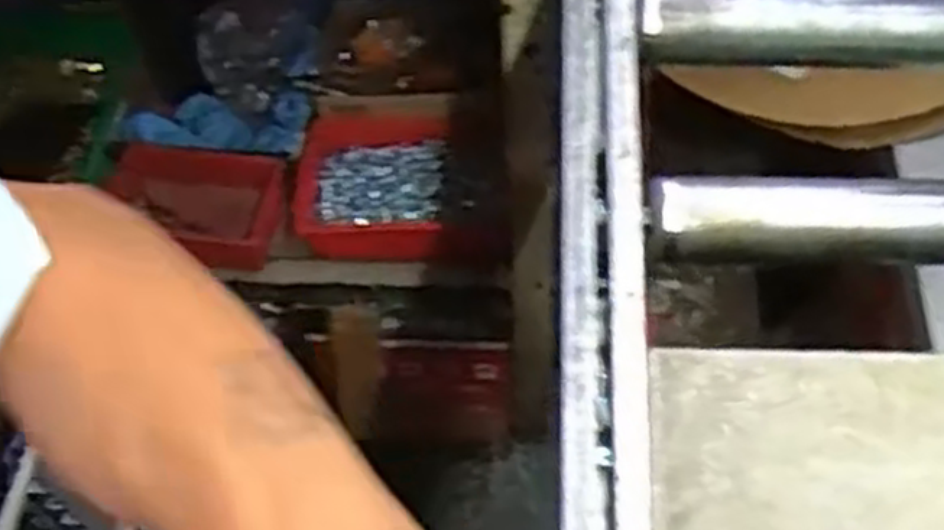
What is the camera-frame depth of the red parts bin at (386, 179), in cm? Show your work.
Edges: (293, 189), (503, 189)
True size across the line of sight ≈ 19.2 cm
Size in pixels = 503 - 293 = 210 px
Focal length ≈ 1110 px
Depth = focal length × true size / size in pixels = 1110 × 19.2 / 210 = 101.5 cm
